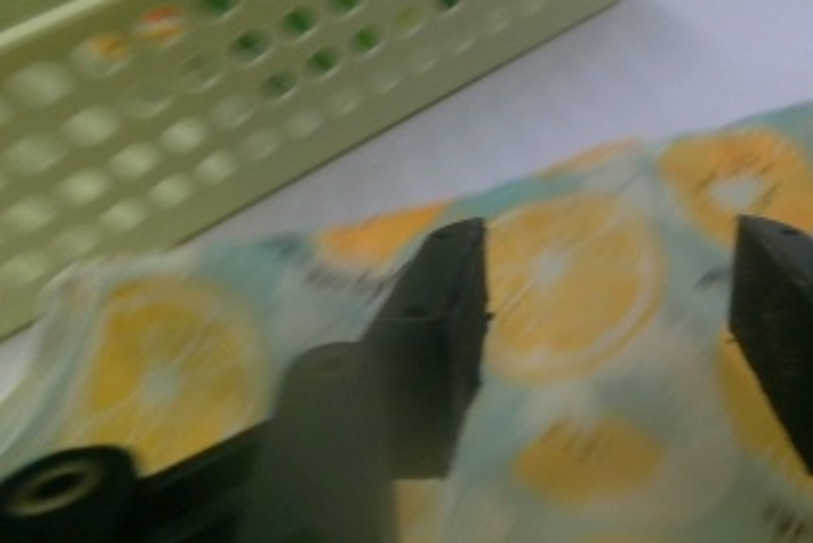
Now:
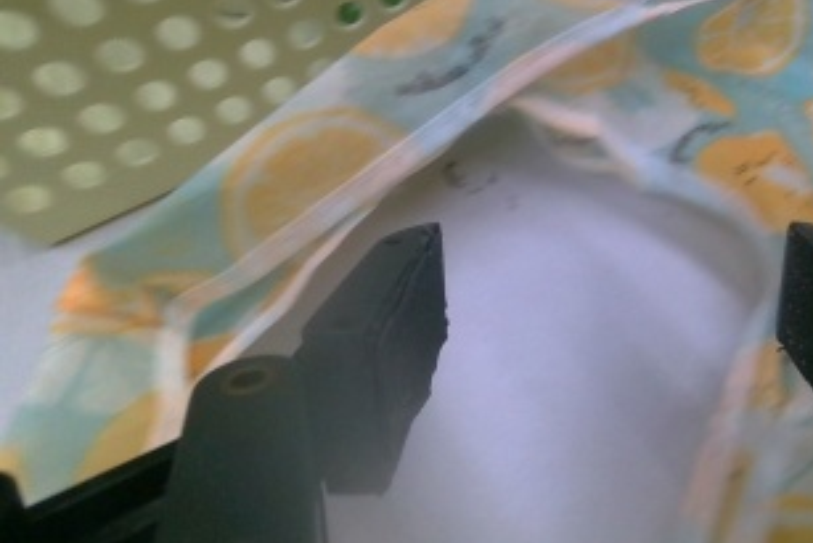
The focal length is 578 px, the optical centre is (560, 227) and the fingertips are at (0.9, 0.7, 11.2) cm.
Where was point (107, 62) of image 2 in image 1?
[22, 160]
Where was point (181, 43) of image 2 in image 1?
[95, 135]
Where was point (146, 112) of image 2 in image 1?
[75, 205]
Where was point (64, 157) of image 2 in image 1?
out of view
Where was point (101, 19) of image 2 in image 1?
[10, 120]
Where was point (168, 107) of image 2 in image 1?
[98, 196]
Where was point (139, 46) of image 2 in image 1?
[53, 142]
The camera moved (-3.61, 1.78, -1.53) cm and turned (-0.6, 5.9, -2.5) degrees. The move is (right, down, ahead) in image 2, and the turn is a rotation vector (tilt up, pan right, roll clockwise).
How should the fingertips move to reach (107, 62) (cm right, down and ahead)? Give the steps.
Same point in image 1: (22, 160)
Lens distortion: small
With the camera's turn undone = (22, 160) rotated by (0.6, -5.9, 2.5) degrees = (-98, 119)
Shift in x = -98 - 107 = -205 px
Pixels from centre = -98 - 560 = -658 px
Depth = (focal length * move right - pixels from centre * move ahead) / shift = (578 * (-3.61) - (-658) * (-1.53)) / (-205) = (-2086.58 - 1006.74) / (-205) = -3093.32 / (-205) = 15.1 cm
Right of the camera: about -12.0 cm
Down from the camera: about -4.4 cm
Offset = (right, down, depth) - fingertips = (-12.0, -4.4, 15.1) - (0.9, 0.7, 11.2) = (-12.9, -5.1, 3.9) cm
Between the fingers? no
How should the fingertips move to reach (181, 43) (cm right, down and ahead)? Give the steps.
Same point in image 1: (95, 135)
Lens distortion: small
With the camera's turn undone = (95, 135) rotated by (0.6, -5.9, 2.5) degrees = (-8, 96)
Shift in x = -8 - 181 = -189 px
Pixels from centre = -8 - 560 = -568 px
Depth = (focal length * move right - pixels from centre * move ahead) / shift = (578 * (-3.61) - (-568) * (-1.53)) / (-189) = (-2086.58 - 869.04) / (-189) = -2955.62 / (-189) = 15.6 cm
Right of the camera = (x - centre x) * depth / focal length = (181 - 560) * 15.6 / 578 = -10.2 cm
Down from the camera = (y - centre y) * depth / focal length = (43 - 227) * 15.6 / 578 = -5.0 cm
Offset = (right, down, depth) - fingertips = (-10.2, -5.0, 15.6) - (0.9, 0.7, 11.2) = (-11.1, -5.7, 4.4) cm
Between the fingers? no
